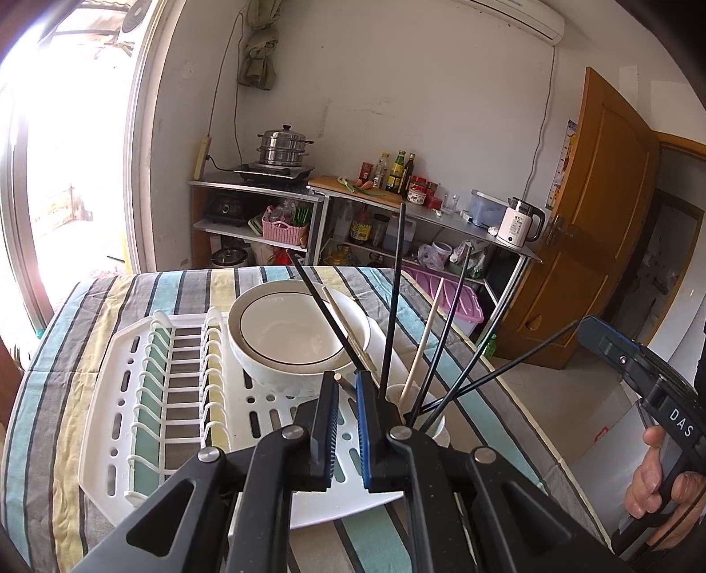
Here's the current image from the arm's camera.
<question>I want to know how far pixel column 264, row 162 is from pixel column 293, row 309.
A. 1.984 m
B. 1.218 m</question>
<answer>B</answer>
<question>I'm wondering how far pixel column 245, row 288 is from pixel column 554, row 468.
A. 0.569 m
B. 0.146 m
C. 0.362 m
D. 0.230 m</question>
<answer>A</answer>
<question>how far pixel column 246, row 424 from pixel column 142, row 177
A. 1.244 m
B. 0.825 m</question>
<answer>A</answer>
<question>Estimate how far from the lens pixel column 142, row 177 is.
A. 0.887 m
B. 0.445 m</question>
<answer>A</answer>
<question>depth from camera for pixel column 554, row 468
A. 0.237 m
B. 0.436 m
C. 1.468 m
D. 0.800 m</question>
<answer>A</answer>
<question>Which is nearer to us in this shot, pixel column 245, row 288 or pixel column 246, row 424?
A. pixel column 245, row 288
B. pixel column 246, row 424</question>
<answer>B</answer>
